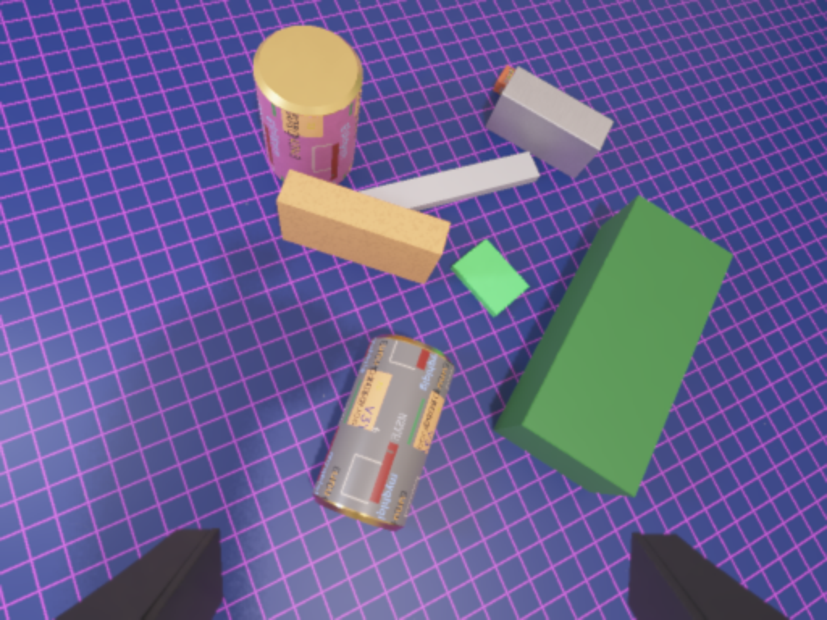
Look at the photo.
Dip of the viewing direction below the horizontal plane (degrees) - 71°
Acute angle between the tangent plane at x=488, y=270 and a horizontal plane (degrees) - 0°
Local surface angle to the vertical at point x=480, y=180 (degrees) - 89°
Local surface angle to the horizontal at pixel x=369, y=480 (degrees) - 5°
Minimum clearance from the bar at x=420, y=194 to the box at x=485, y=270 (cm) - 4 centimetres
